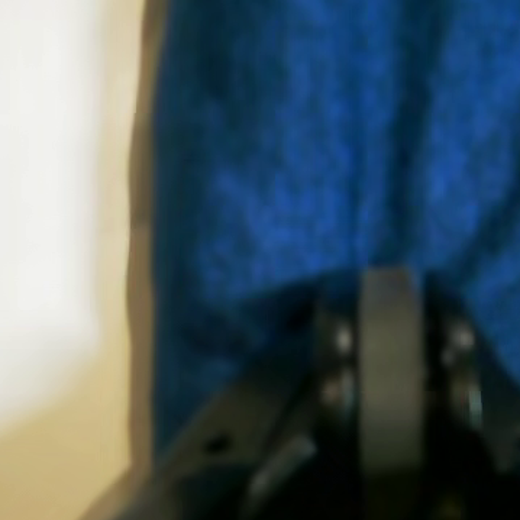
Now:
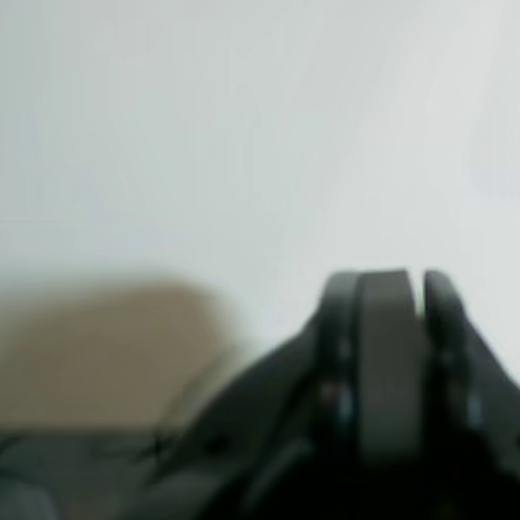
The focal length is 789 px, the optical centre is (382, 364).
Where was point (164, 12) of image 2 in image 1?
out of view
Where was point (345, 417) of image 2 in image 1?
on the gripper
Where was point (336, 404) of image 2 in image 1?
on the gripper
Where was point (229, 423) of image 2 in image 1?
on the gripper
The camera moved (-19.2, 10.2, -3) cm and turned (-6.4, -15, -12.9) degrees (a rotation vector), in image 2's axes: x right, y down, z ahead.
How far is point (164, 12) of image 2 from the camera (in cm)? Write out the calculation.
Match in image 1: out of view, so can't triangulate
Depth by eye ~ 13.7 cm
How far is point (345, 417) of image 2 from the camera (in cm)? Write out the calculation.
Match in image 1: it moves with the camera, so can't triangulate
Depth by eye ~ 9.4 cm
